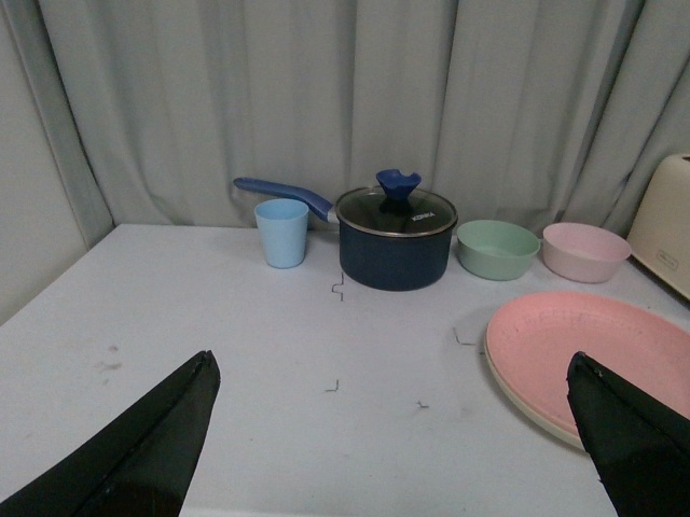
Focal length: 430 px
sensor-to-point at <240, 400> distance	0.416 m.
the point at <525, 275> depth estimate	0.630 m.
the point at <130, 423> z distance from camera	0.074 m.
line length the point at <130, 423> to the point at <240, 400>	0.363 m.
lens-to-point at <54, 388> distance	0.430 m.
the point at <556, 353> depth from viewpoint	0.472 m.
distance from the point at <54, 388> to the point at <619, 366>	0.590 m.
